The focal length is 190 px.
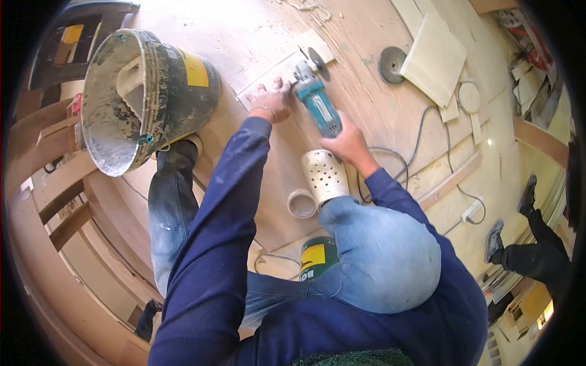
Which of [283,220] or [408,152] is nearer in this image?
[408,152]

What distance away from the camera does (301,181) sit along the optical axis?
1.918 ft

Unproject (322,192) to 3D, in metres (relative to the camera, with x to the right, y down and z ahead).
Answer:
(0.079, 0.023, 0.520)

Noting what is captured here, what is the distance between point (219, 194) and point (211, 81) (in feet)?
1.169

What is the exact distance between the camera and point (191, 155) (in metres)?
0.483

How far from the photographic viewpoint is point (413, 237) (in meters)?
0.165

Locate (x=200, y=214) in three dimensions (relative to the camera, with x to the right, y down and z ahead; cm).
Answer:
(-11.7, 3.7, 21.4)

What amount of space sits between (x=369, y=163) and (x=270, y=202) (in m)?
0.351

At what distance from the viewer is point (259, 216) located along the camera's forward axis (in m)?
0.653

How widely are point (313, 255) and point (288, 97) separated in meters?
0.495

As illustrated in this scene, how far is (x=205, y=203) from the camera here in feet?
0.735

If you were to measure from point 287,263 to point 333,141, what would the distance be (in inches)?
23.37

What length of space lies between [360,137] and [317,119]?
0.106m

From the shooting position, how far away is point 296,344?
0.157 metres

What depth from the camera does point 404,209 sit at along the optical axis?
332 millimetres

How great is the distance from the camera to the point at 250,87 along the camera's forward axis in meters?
0.466

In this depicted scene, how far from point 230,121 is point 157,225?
0.360m

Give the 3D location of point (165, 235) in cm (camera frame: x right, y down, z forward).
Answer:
(-31.2, 12.5, 36.8)

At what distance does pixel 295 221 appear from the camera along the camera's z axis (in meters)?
0.636
